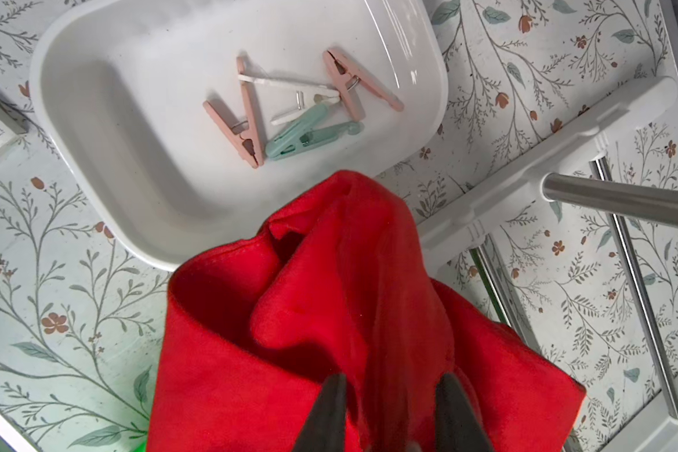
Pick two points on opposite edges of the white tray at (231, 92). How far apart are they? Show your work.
Actual size ~ 24.1 cm
Opposite edges: (66, 163), (425, 9)
Size in the image = sqrt((425 - 66)**2 + (163 - 9)**2) = 391 px
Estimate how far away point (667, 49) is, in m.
0.453
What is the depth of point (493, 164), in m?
0.392
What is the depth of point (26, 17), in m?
0.256
